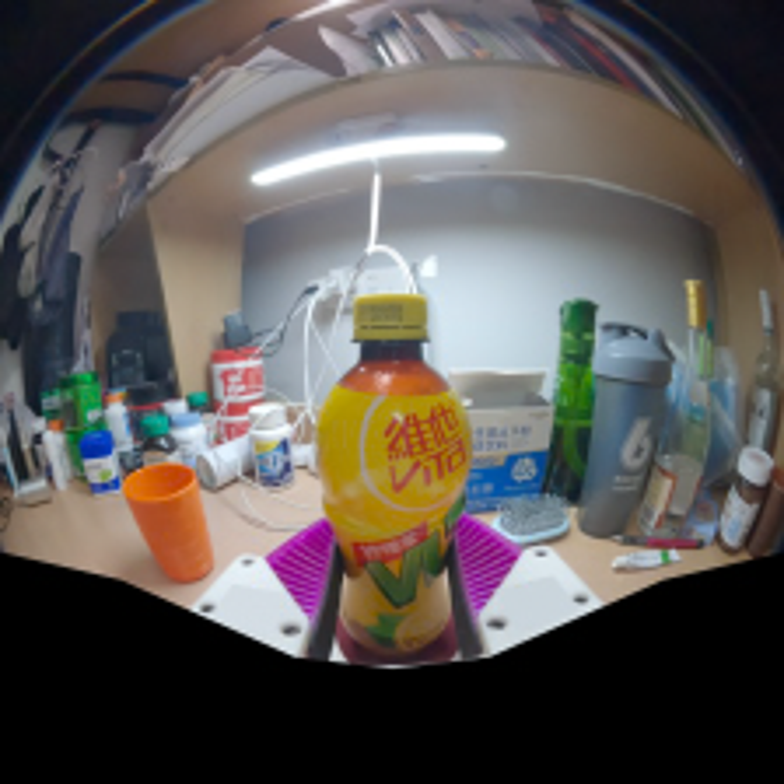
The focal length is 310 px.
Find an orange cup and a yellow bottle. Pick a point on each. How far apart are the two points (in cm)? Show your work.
Orange cup: at (166, 498), depth: about 16.4 cm
Yellow bottle: at (393, 435), depth: about 8.3 cm
Difference in the image plane: about 17.8 cm
Depth difference = 16.4 - 8.3 = 8.1 cm
Total distance = sqrt(difference in the image plane^2 + depth difference^2) = sqrt(17.8^2 + 8.1^2) = 19.6 cm
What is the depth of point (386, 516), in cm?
8.7
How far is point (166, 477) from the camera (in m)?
0.21
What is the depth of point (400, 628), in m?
0.10
